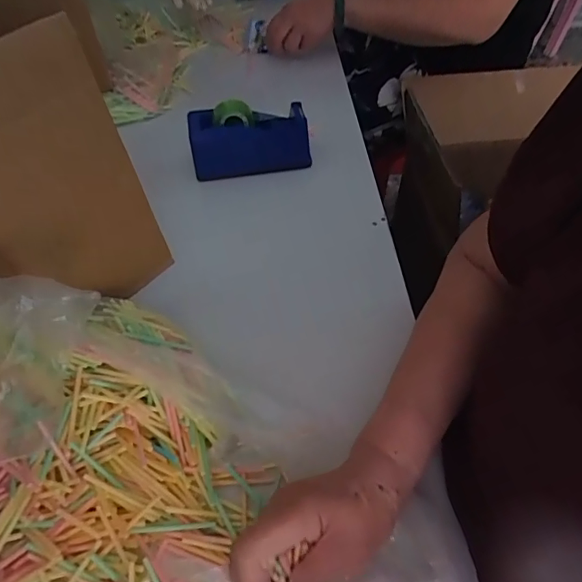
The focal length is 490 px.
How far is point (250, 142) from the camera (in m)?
0.60
